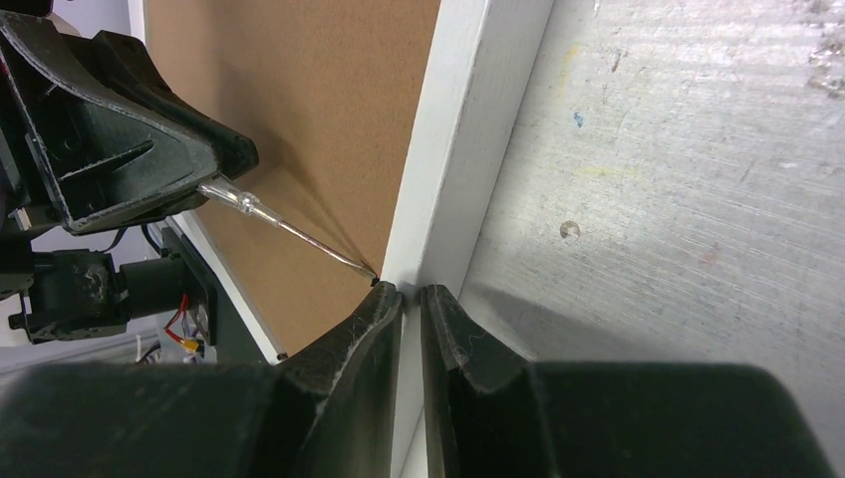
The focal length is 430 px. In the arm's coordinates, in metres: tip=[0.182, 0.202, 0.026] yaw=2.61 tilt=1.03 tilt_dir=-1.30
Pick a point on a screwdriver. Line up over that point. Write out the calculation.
Screwdriver: pixel (218, 189)
Where the gripper would land: (410, 291)
Error right in the image: about -0.099 m
Error up in the image: about 0.028 m
Image right, in the arm's axes = (cos(yaw), sin(yaw)) = (cos(2.61), sin(2.61)) = (-0.862, 0.507)
Image up, in the arm's axes = (-sin(yaw), cos(yaw)) = (-0.507, -0.862)
Move = error right * image right + error up * image up = -0.099 * (-0.862, 0.507) + 0.028 * (-0.507, -0.862) = (0.071, -0.074) m
Goal = tip + move = (0.182, 0.202) + (0.071, -0.074) = (0.253, 0.128) m
Length of the move = sqrt(0.071^2 + (-0.074)^2) = 0.103 m
Lined up before the move (within 0.02 m)? 0.103 >= 0.02, so no
